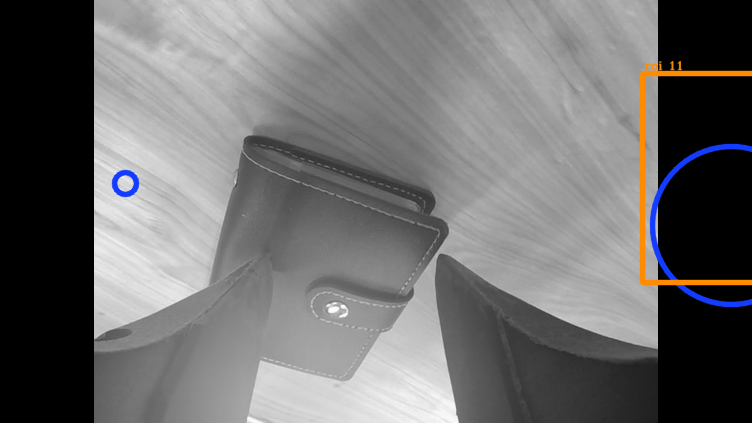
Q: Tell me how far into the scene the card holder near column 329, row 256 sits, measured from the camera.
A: 0.139 metres
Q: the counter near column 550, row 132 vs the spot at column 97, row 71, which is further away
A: The counter near column 550, row 132
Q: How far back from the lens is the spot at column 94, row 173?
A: 0.137 metres
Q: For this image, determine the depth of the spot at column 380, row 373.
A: 0.217 metres
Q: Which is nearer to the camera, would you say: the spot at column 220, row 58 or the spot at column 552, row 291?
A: The spot at column 220, row 58
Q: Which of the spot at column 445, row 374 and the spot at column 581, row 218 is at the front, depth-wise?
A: The spot at column 581, row 218
